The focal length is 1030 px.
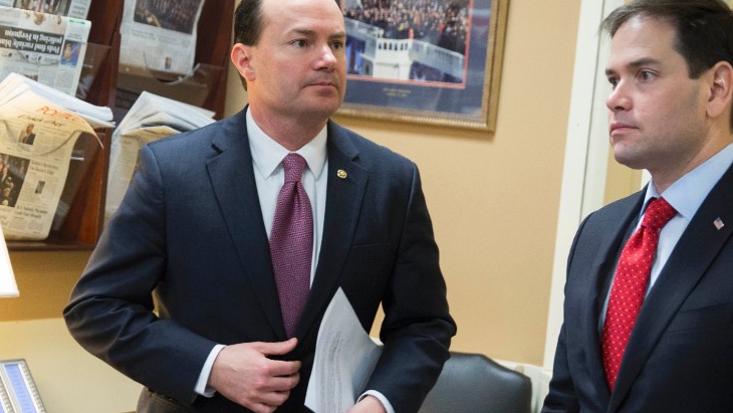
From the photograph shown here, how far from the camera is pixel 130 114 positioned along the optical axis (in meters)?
2.87

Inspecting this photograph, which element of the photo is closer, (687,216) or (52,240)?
(687,216)

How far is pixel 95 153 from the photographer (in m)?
2.74

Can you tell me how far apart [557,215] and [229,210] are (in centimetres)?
137

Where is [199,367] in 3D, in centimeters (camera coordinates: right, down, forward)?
(-29, 28, 177)

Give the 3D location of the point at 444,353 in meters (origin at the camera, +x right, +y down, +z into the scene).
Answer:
(0.15, 0.29, 2.00)

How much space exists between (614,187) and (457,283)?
0.59 meters

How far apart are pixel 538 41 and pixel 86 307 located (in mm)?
1675

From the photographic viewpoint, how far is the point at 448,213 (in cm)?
314

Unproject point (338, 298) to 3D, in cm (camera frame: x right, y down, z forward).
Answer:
(-5, 16, 179)

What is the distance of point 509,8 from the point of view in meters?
3.05

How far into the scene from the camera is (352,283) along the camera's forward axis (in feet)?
6.29

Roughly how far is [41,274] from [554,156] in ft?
4.90

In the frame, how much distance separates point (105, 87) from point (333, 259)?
1.19 metres

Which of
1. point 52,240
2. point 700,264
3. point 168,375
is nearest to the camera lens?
point 700,264

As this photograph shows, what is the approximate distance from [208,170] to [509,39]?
1403mm

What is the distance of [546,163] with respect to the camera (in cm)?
301

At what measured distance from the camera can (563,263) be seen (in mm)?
2907

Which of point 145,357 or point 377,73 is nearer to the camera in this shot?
point 145,357

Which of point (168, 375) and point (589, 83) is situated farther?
point (589, 83)

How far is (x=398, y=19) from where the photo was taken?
3.14 m

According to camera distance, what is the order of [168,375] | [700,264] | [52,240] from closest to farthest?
[700,264], [168,375], [52,240]

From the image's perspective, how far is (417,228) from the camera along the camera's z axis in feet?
6.65
